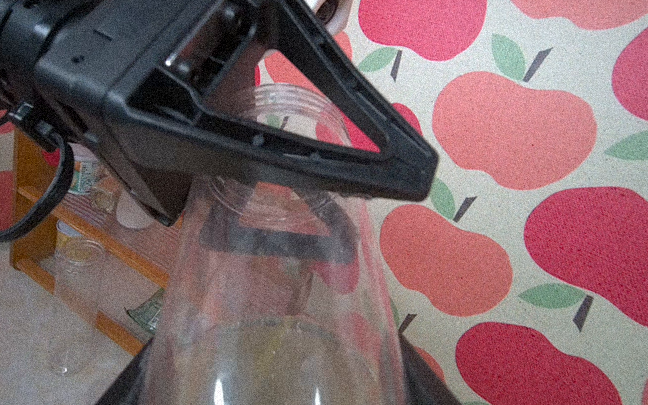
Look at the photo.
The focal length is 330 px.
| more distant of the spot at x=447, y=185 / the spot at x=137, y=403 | the spot at x=447, y=185 |
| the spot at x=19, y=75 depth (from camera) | 4.0 inches |
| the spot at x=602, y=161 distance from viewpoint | 18.5 inches |
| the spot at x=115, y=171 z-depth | 4.5 inches |
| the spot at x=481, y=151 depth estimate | 20.4 inches |
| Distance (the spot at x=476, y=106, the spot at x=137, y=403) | 21.1 inches |
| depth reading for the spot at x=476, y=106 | 20.0 inches |
